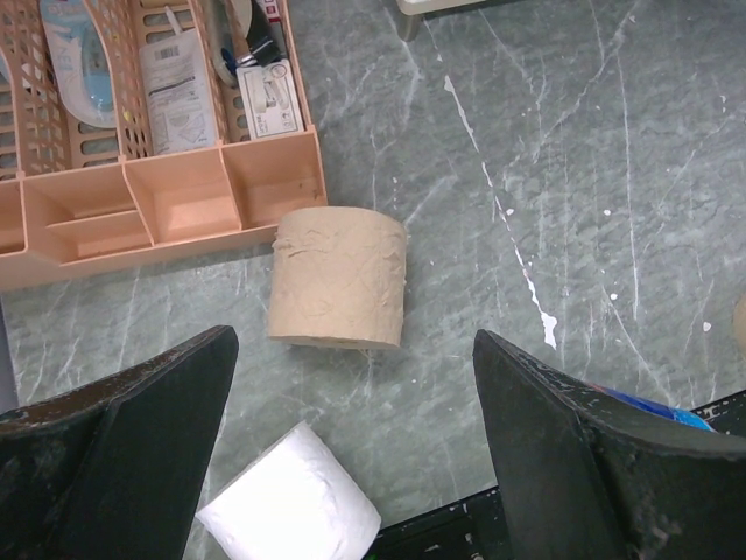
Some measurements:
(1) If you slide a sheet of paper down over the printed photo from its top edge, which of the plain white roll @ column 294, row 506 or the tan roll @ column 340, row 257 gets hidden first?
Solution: the tan roll
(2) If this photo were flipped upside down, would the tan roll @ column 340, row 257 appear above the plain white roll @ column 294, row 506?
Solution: no
